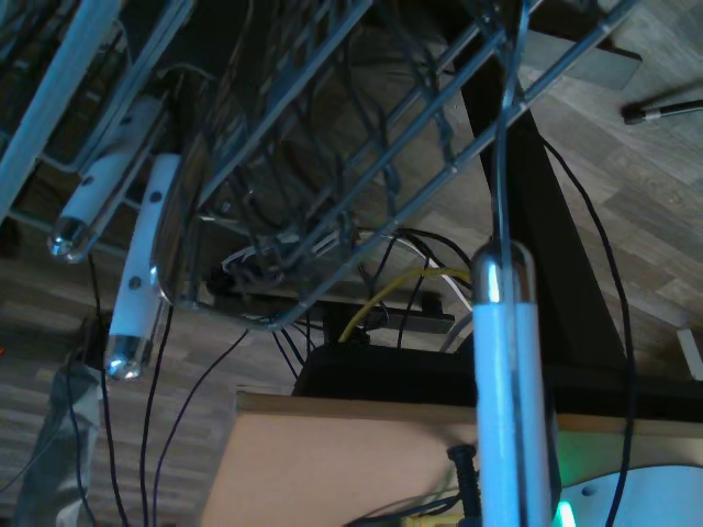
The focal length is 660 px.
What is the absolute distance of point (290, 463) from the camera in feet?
1.40

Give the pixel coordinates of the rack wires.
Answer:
(363,143)

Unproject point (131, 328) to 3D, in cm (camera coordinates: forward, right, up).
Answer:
(21.9, -7.6, -2.0)

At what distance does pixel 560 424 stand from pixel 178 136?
312mm

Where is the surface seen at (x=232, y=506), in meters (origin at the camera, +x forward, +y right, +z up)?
(0.476, -0.092, -0.172)

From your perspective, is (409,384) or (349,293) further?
(349,293)

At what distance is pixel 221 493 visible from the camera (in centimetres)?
45.5

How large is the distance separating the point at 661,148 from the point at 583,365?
1020mm

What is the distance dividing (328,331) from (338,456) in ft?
4.34

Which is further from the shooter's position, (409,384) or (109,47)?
(409,384)

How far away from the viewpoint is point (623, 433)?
44.9 centimetres

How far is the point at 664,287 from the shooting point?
188.9cm

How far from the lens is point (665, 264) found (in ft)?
5.90

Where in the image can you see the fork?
[505,362]

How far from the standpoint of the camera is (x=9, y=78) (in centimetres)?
24.2

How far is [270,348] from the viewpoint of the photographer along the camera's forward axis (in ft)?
6.89

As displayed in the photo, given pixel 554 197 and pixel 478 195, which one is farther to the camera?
pixel 478 195

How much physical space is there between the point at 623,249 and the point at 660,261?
0.14 meters

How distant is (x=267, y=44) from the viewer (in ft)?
0.78
